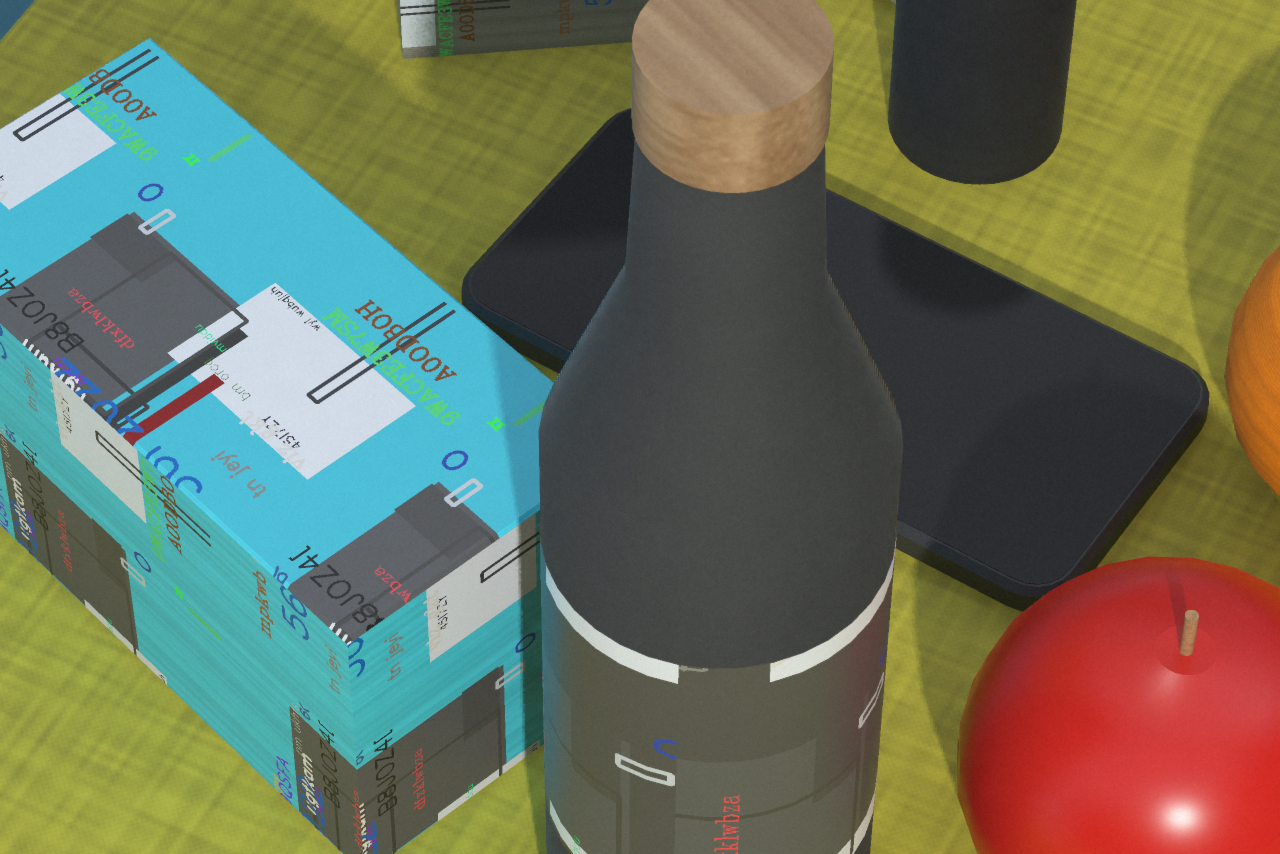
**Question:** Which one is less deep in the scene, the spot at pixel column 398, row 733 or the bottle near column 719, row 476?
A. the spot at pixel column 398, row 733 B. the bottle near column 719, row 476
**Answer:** B

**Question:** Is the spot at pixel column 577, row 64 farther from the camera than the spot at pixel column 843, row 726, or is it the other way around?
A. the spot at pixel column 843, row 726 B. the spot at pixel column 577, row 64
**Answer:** B

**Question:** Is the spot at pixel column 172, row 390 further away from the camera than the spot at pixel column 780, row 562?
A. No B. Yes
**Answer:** B

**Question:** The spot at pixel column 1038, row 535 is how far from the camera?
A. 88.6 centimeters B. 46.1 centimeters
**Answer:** A

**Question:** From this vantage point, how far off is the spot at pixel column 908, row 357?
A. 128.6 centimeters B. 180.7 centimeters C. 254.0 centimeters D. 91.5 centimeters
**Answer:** D

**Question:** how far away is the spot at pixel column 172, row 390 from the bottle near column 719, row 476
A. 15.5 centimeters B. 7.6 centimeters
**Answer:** A

